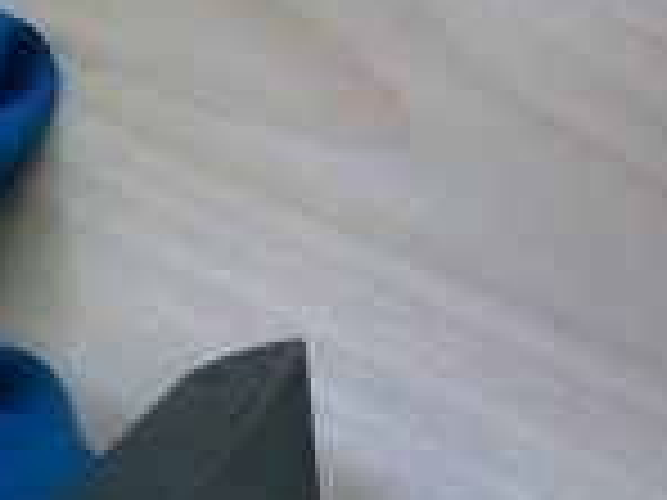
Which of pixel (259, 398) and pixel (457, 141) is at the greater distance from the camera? pixel (457, 141)
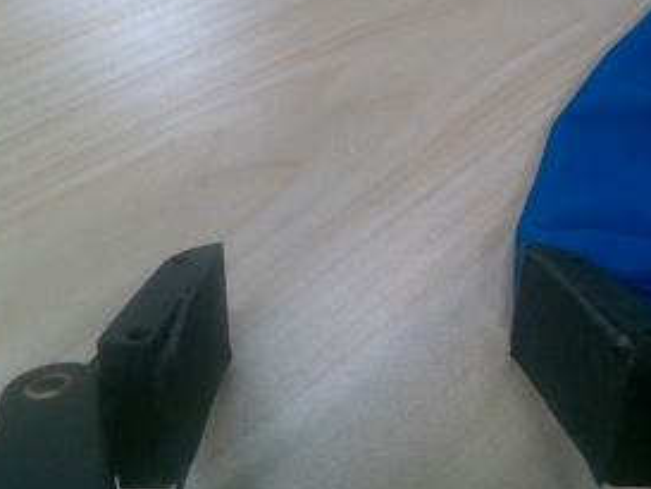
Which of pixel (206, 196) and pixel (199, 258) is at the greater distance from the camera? pixel (206, 196)
